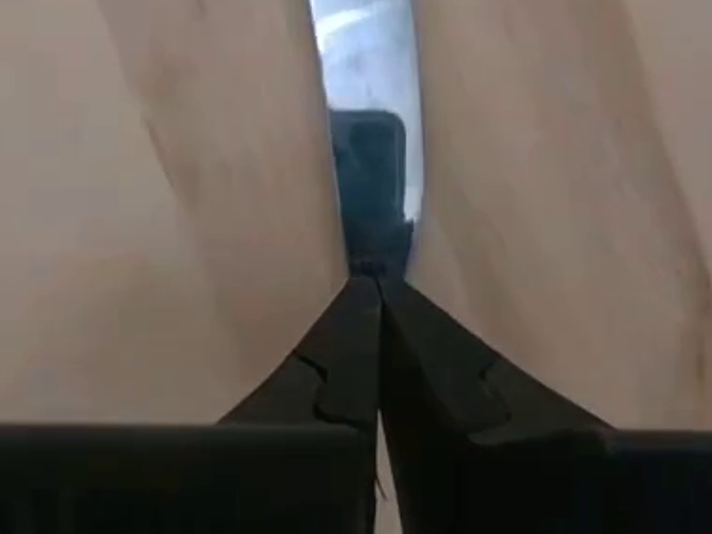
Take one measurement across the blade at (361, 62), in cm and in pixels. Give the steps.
Real size ~ 1.7 cm
Opposite edges: (322, 68), (415, 56)
Size in the image = sqrt((415 - 322)**2 + (68 - 56)**2) = 94 px
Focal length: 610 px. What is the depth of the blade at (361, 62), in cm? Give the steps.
Depth = focal length * real size / size in the image = 610 * 1.7 / 94 = 11.0 cm
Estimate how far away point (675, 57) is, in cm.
11.9
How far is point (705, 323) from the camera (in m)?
0.12
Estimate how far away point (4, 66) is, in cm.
11.6
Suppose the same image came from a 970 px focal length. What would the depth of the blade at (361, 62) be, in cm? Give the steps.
Depth = focal length * real size / size in the image = 970 * 1.7 / 94 = 17.5 cm
